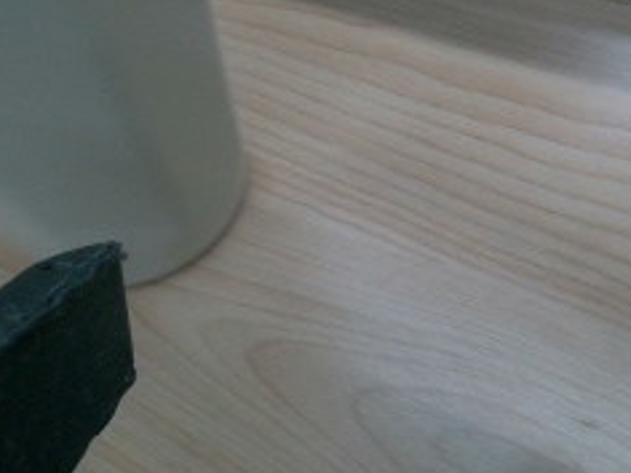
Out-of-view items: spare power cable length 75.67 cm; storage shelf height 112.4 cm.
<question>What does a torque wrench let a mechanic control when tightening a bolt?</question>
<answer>It lets the mechanic control how much turning force is applied to the bolt.</answer>
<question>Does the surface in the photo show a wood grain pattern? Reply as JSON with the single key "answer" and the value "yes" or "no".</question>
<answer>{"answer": "yes"}</answer>
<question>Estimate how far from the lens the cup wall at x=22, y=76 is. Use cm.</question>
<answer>10.6 centimeters.</answer>
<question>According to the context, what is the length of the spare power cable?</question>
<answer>75.67 cm</answer>
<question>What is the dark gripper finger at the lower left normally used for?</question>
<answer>Grasping and holding objects</answer>
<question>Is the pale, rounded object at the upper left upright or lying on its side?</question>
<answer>Upright</answer>
